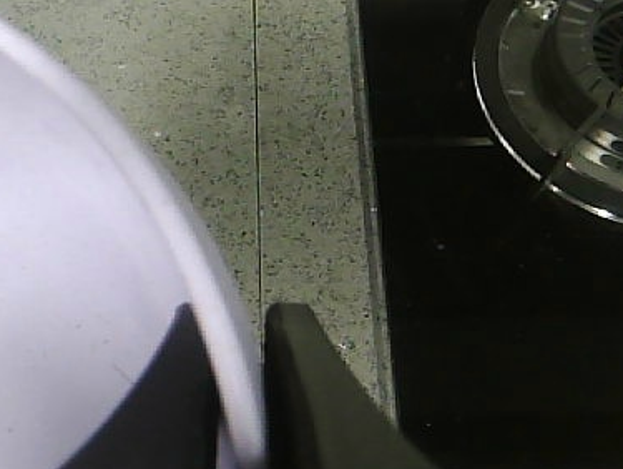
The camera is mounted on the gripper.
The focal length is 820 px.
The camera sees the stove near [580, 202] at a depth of 42.1 cm.
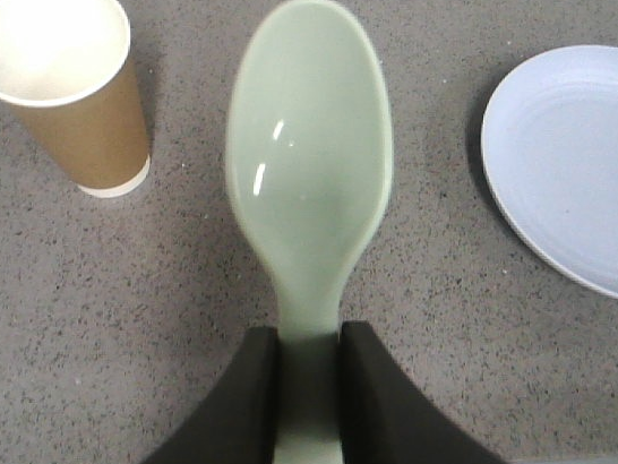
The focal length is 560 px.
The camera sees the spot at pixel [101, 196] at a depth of 40.6 cm.
